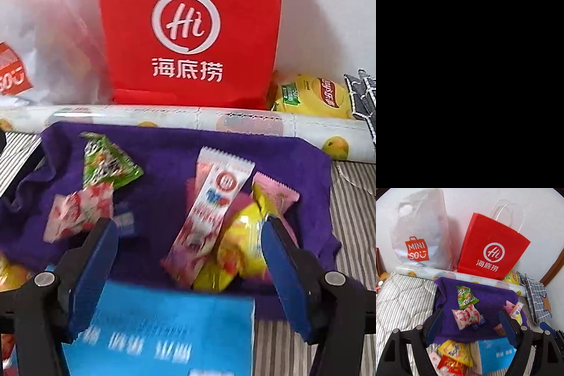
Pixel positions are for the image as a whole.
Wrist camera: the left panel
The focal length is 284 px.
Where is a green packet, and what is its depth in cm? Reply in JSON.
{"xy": [108, 164], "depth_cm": 30.1}
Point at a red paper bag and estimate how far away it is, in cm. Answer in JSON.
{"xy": [188, 23], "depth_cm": 32.2}
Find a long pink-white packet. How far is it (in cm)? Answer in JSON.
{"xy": [210, 204], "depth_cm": 19.8}
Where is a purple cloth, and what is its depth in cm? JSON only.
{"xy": [165, 148], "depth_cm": 35.4}
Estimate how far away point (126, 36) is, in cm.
34.7
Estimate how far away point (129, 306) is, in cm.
16.0
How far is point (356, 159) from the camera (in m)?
0.34
